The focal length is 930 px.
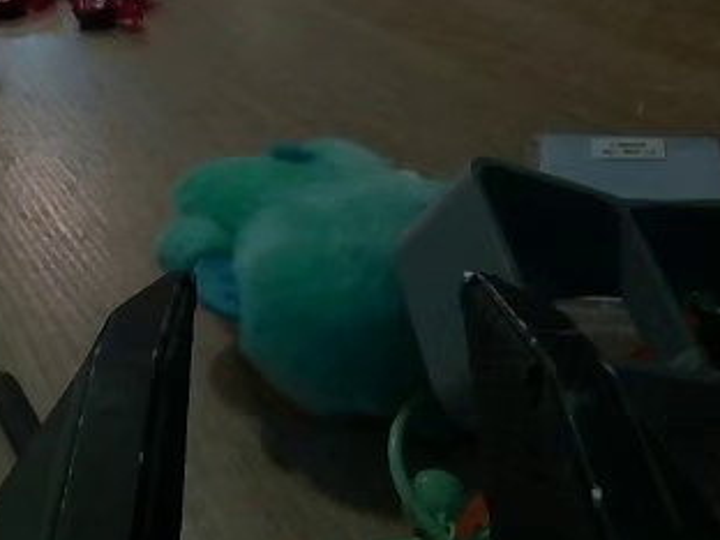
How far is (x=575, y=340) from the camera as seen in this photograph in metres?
0.094

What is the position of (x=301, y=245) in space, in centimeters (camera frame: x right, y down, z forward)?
(-1.4, -0.6, 21.2)

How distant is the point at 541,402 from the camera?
8.9cm

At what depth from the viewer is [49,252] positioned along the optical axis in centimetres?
29.9

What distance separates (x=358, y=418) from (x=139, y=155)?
162mm

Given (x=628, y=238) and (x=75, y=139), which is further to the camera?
(x=75, y=139)

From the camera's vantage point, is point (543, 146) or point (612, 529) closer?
point (612, 529)

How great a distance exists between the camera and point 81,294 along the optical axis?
0.279m

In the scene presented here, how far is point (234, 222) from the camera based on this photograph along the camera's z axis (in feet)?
0.763

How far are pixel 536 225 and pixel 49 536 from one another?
15.3 centimetres

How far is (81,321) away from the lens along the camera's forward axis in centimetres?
26.9

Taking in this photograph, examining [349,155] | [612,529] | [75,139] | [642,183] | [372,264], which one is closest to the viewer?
[612,529]

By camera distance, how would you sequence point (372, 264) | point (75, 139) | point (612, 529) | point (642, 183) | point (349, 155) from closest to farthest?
1. point (612, 529)
2. point (372, 264)
3. point (349, 155)
4. point (642, 183)
5. point (75, 139)

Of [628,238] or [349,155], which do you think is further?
[349,155]

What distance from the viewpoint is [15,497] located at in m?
0.074

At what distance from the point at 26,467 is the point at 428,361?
117 millimetres

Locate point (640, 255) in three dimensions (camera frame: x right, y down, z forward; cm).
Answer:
(6.0, -0.4, 20.5)

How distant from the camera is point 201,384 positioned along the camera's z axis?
0.797 ft

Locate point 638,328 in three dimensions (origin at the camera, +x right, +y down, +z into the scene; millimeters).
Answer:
(60, 12, 207)

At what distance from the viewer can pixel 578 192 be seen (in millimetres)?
204

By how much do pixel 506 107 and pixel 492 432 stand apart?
25.6 cm

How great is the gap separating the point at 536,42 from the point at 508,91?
4.3 cm

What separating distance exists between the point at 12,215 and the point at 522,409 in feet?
0.880
